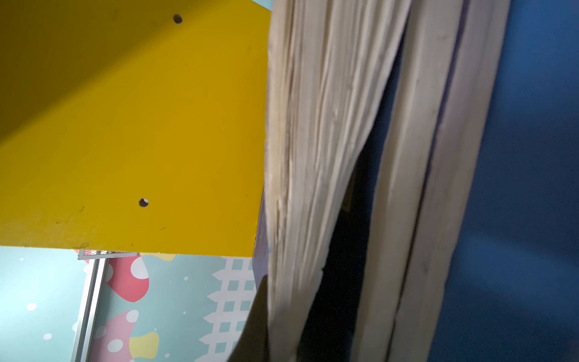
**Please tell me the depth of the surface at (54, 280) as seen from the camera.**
I'd estimate 45.5 centimetres.

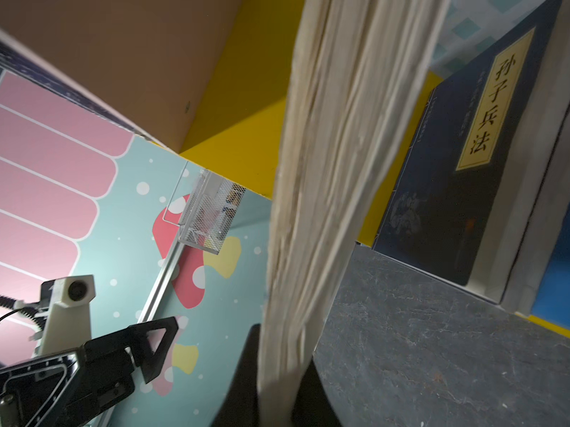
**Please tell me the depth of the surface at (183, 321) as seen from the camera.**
I'd estimate 62.5 centimetres.

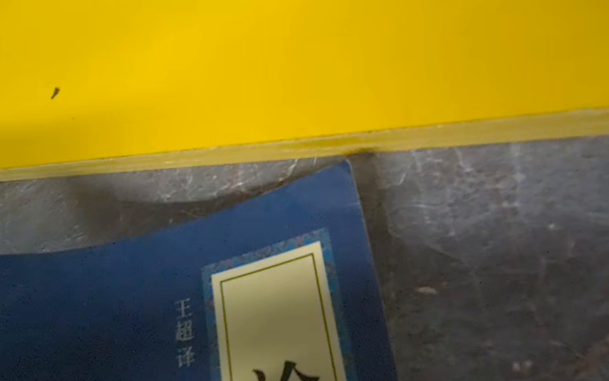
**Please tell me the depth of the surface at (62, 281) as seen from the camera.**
I'd estimate 11.7 centimetres.

